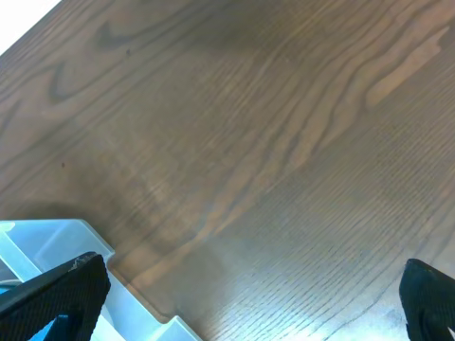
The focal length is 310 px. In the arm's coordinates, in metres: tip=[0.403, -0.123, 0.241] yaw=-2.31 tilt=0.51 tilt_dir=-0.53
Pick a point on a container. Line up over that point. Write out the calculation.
Container: pixel (6, 241)
Spot straight below the gripper: (276, 216)
Offset right in the image ≈ -0.209 m
Offset up in the image ≈ -0.013 m
Image right, in the arm's axes = (cos(yaw), sin(yaw)) = (cos(-2.31), sin(-2.31)) = (-0.674, -0.739)
Image up, in the arm's axes = (-sin(yaw), cos(yaw)) = (0.739, -0.674)
Move = offset right * image right + offset up * image up = -0.209 * (-0.674, -0.739) + (-0.013) * (0.739, -0.674) = (0.131, 0.163) m
New position = tip + move = (0.403, -0.123) + (0.131, 0.163) = (0.534, 0.040) m
Length of the move = sqrt(0.131^2 + 0.163^2) = 0.209 m
Lined up to begin with (within 0.02 m)? 0.209 >= 0.02, so no
